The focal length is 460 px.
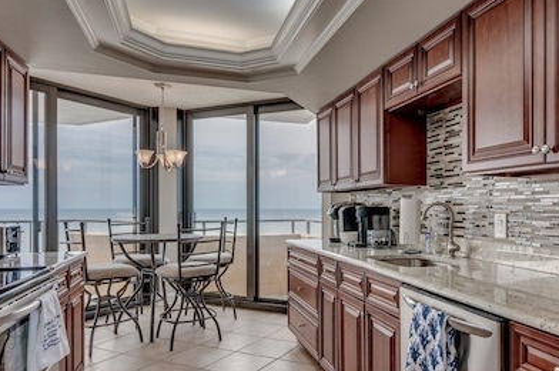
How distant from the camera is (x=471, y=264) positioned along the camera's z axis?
7.14ft

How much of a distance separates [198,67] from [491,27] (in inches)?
90.0

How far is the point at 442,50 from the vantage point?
2236 mm

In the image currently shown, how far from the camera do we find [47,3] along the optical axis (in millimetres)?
2364

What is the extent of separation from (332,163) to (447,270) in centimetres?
198

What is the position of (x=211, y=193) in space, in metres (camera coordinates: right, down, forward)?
(-0.77, 0.09, 5.54)

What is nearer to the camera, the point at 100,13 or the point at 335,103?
the point at 100,13

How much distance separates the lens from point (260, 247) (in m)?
5.11

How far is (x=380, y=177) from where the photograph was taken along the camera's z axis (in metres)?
2.97

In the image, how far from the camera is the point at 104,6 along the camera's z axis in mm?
2540

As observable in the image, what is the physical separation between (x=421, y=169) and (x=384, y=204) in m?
0.67

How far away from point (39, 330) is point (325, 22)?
208 centimetres

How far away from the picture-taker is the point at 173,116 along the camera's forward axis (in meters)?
5.54

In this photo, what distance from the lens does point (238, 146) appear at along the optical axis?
5.30m

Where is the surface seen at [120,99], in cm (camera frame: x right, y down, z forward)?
(-169, -93, 521)

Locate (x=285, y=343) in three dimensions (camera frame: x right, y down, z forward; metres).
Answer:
(0.07, 1.30, 3.82)

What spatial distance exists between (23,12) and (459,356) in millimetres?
2553

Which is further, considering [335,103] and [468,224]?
[335,103]

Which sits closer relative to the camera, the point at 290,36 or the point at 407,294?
the point at 407,294

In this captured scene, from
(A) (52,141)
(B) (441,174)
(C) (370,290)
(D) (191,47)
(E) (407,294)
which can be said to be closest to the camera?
(E) (407,294)

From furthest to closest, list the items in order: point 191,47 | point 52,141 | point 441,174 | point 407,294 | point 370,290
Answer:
point 52,141 > point 191,47 > point 441,174 > point 370,290 > point 407,294

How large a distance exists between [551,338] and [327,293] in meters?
1.87

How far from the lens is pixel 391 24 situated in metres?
2.39
